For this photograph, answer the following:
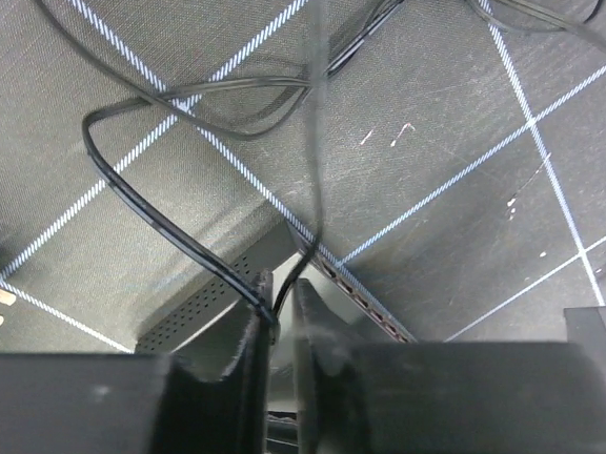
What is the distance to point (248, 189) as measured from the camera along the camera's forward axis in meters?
0.172

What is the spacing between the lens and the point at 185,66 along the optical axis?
0.465 feet

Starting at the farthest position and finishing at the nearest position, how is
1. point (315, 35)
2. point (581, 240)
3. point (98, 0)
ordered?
point (581, 240) > point (315, 35) > point (98, 0)

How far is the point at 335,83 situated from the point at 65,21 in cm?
9.2

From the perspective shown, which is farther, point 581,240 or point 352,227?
point 581,240

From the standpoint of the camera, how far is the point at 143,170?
0.157 metres

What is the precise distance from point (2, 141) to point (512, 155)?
0.209m

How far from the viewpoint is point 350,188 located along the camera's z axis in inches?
7.22

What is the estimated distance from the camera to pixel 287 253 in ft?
0.554

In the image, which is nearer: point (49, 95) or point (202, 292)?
point (49, 95)

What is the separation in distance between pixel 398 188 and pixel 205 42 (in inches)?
4.00

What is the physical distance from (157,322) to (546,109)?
0.204m

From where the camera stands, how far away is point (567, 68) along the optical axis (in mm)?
177

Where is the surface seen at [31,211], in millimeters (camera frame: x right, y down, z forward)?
(-105, -6, 155)

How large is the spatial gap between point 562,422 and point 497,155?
18.2cm

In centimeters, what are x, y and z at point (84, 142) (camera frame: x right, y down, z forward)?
(-7.9, -3.0, 14.6)

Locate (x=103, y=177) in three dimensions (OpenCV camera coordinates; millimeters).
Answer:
(-75, -19, 152)

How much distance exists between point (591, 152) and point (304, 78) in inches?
5.91

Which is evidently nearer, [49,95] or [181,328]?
[49,95]

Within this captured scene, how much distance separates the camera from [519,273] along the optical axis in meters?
0.239

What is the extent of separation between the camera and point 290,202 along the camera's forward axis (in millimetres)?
180

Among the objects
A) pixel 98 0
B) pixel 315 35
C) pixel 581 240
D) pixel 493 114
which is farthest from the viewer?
pixel 581 240

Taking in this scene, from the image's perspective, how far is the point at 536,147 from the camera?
0.194m
